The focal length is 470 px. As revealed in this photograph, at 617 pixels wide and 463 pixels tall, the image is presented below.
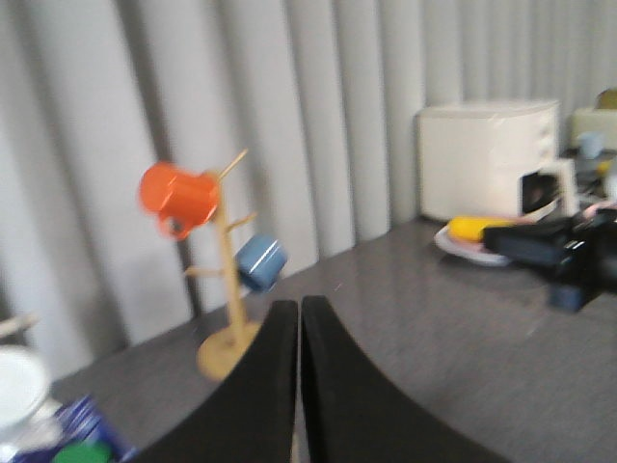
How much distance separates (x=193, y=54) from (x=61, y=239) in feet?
1.050

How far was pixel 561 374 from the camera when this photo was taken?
1.934 ft

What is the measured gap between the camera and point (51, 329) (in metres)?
0.649

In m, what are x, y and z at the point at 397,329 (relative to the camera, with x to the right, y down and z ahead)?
(0.134, 0.181, 0.720)

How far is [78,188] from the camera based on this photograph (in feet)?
2.131

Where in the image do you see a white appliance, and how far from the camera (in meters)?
(488, 160), 0.970 meters

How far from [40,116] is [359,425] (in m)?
0.649

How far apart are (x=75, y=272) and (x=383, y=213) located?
2.087 feet

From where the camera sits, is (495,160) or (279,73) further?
(495,160)

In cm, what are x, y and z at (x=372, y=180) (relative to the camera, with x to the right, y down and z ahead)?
(13.5, -6.3, 100.6)

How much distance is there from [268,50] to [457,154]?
0.469 metres

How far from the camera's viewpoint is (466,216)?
3.449 ft

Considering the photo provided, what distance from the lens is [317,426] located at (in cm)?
7.2

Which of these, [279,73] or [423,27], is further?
[423,27]

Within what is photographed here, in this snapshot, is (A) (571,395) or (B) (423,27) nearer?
(A) (571,395)

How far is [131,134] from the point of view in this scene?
2.190 feet

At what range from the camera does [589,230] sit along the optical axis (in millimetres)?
353

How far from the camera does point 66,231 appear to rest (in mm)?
642
